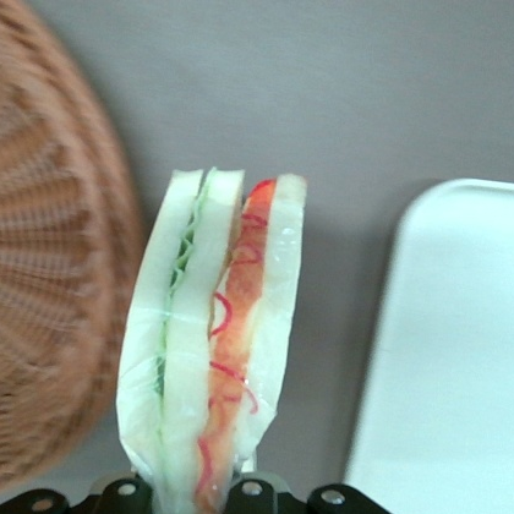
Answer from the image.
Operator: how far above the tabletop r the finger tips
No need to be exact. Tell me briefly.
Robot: To bring its tips level with the tabletop, the hand must descend 13 cm.
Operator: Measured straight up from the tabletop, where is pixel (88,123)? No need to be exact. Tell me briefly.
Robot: Relative to the tabletop, the height of pixel (88,123) is 6 cm.
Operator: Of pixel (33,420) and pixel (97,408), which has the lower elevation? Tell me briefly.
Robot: Of pixel (33,420) and pixel (97,408), pixel (33,420) is lower.
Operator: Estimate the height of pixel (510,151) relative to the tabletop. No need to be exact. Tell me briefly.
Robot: Measured up from the tabletop, pixel (510,151) is at 0 cm.
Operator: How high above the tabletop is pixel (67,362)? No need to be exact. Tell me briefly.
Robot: Pixel (67,362) is 2 cm above the tabletop.
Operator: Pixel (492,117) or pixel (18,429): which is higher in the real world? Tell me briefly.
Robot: The one that's higher is pixel (18,429).
